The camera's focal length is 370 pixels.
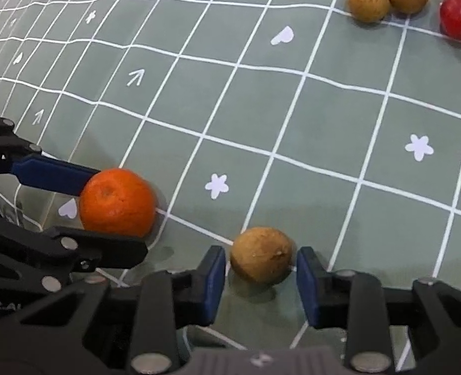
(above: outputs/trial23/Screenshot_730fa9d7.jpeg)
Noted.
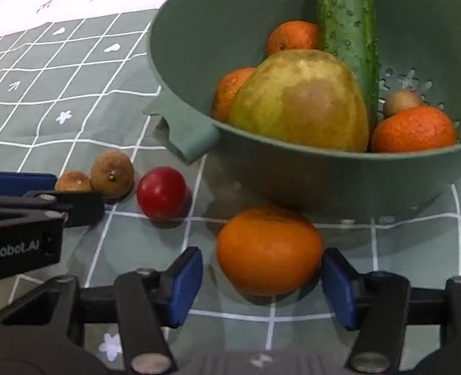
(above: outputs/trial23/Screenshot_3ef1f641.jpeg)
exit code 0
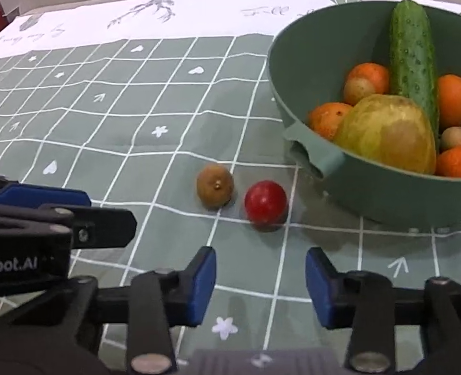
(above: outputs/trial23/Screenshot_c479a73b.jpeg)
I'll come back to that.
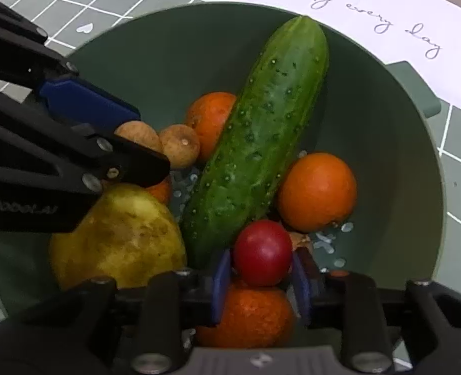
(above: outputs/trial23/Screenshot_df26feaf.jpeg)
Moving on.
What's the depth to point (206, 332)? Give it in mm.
156 mm from the camera.

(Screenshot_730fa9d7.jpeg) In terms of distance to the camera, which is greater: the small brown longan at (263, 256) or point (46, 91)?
I think point (46, 91).

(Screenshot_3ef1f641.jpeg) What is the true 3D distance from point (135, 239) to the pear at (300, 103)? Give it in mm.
Around 115 mm.

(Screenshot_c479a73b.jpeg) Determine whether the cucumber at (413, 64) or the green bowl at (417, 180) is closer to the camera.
The green bowl is nearer.

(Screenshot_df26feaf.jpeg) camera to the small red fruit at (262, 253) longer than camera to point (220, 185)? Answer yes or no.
No.

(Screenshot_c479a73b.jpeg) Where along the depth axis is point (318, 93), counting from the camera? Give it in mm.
Approximately 284 mm.

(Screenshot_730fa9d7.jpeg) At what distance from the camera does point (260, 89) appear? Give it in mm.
About 211 mm from the camera.

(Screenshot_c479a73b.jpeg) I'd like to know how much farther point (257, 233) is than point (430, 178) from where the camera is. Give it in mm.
It's 94 mm farther away.

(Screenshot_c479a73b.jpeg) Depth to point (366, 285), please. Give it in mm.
It's 93 mm away.

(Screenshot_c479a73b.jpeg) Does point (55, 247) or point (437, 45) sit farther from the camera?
point (437, 45)

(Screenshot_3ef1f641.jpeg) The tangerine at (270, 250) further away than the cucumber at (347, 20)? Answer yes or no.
No.

